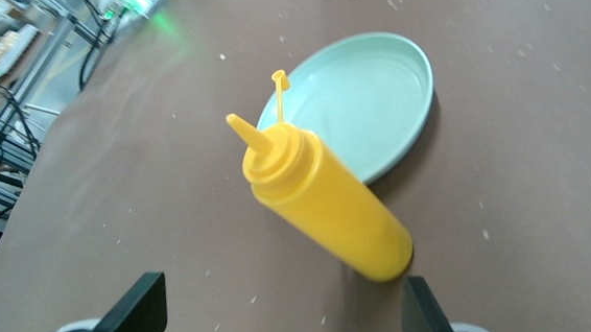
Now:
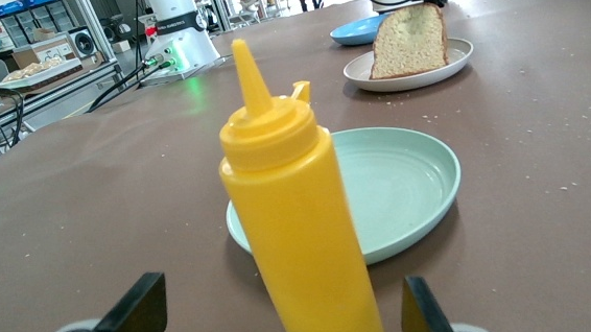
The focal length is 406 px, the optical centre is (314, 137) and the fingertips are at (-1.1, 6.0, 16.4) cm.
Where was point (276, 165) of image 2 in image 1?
[295, 184]
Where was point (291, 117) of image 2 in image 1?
[290, 147]
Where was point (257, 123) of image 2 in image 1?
[269, 164]
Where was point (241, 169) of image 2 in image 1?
[271, 194]
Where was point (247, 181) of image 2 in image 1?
[279, 201]
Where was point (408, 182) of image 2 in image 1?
[391, 84]
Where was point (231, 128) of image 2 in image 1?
[252, 171]
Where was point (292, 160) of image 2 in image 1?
[304, 175]
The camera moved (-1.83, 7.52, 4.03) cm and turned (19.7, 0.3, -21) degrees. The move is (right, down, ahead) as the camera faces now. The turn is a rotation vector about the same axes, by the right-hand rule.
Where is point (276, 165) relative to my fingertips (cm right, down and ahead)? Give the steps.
Same point in image 1: (295, 184)
Lens distortion: small
Without the rotation = (295, 184) rotated by (-19.7, -0.3, 21) degrees = (246, 322)
Parallax in y = 322 - 165 = 157 px
Pixels from centre = 322 - 137 = 185 px
Depth = (focal length * move down - pixels from centre * move ahead) / parallax = (406 * 7.52 - 185 * 4.03) / 157 = (3053.12 - 745.55) / 157 = 2307.57 / 157 = 14.7 cm
Right of the camera = (x - centre x) * depth / focal length = (276 - 314) * 14.7 / 406 = -1.4 cm
Down from the camera = (y - centre y) * depth / focal length = (165 - 137) * 14.7 / 406 = 1.0 cm
Offset = (right, down, depth) - fingertips = (-1.4, 1.0, 14.7) - (-1.1, 6.0, 16.4) = (-0.3, -5.0, -1.7) cm
Would the fingertips close on that exact spot? no
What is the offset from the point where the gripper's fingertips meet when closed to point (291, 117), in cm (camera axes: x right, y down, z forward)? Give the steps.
Same point in image 1: (290, 147)
Lens distortion: small
Without the rotation = (290, 147) rotated by (-19.7, -0.3, 21) degrees = (257, 280)
Parallax in y = 280 - 117 = 163 px
Pixels from centre = 280 - 137 = 143 px
Depth = (focal length * move down - pixels from centre * move ahead) / parallax = (406 * 7.52 - 143 * 4.03) / 163 = (3053.12 - 576.29) / 163 = 2476.83 / 163 = 15.2 cm
Right of the camera = (x - centre x) * depth / focal length = (291 - 314) * 15.2 / 406 = -0.9 cm
Down from the camera = (y - centre y) * depth / focal length = (117 - 137) * 15.2 / 406 = -0.7 cm
Offset = (right, down, depth) - fingertips = (-0.9, -0.7, 15.2) - (-1.1, 6.0, 16.4) = (0.2, -6.7, -1.2) cm
Would the fingertips close on that exact spot? no
